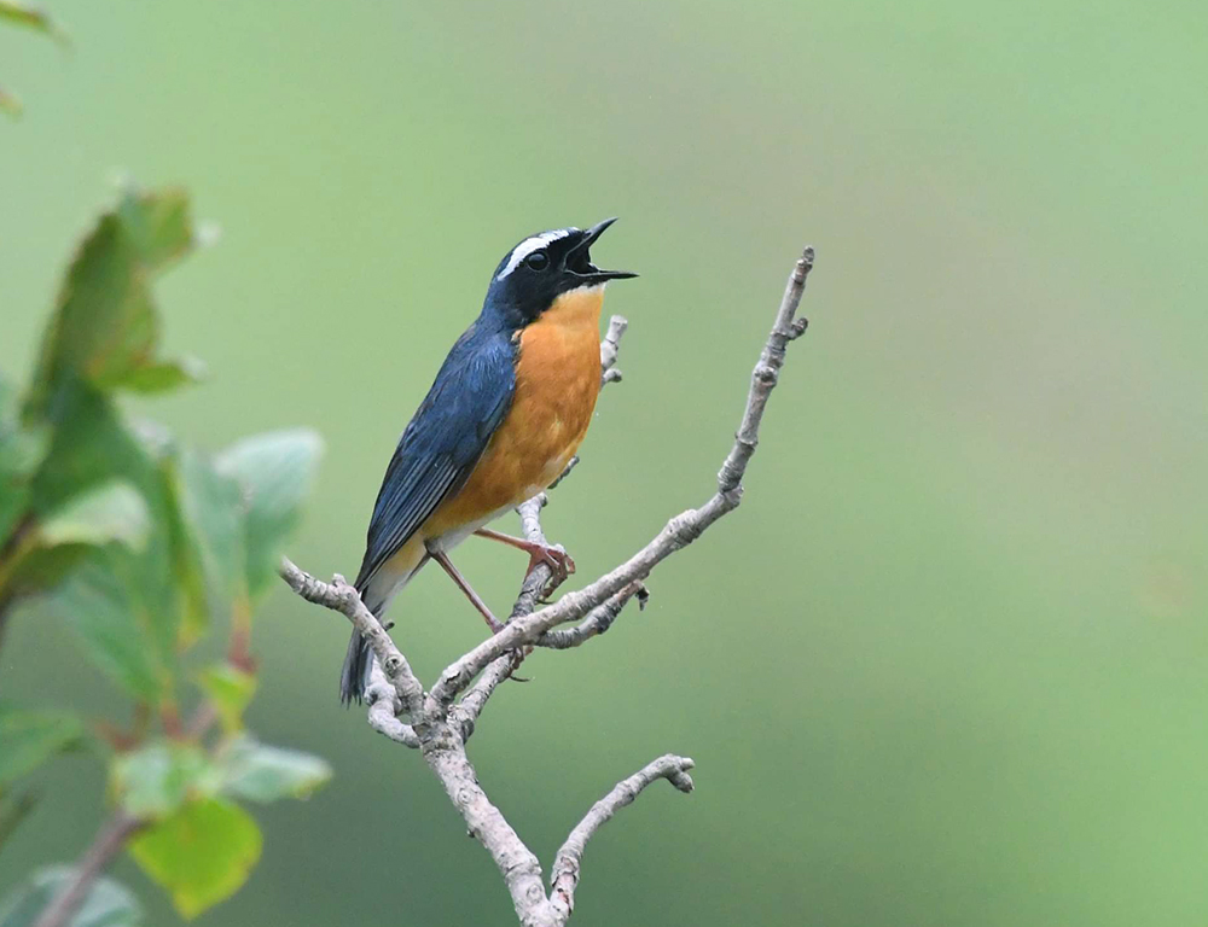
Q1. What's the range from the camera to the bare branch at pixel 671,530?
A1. About 50.1 cm.

